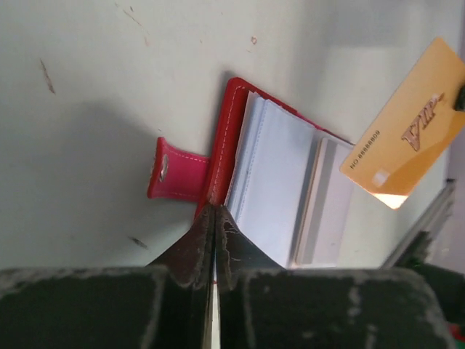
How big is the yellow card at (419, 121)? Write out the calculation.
True span ≈ 8.5 cm
Opposite edges: (368, 191), (463, 63)
Span in the image = √((463 − 368)² + (191 − 63)²) = 159 px
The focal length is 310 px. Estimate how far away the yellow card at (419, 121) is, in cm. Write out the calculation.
Distance from the camera = focal length × true span ÷ span in the image = 310 × 8.5 ÷ 159 = 16.6 cm
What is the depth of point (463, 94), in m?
0.172
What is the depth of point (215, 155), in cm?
15.2
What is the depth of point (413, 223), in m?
0.446
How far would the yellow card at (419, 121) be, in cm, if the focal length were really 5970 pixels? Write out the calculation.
Distance from the camera = focal length × true span ÷ span in the image = 5970 × 8.5 ÷ 159 = 319.2 cm
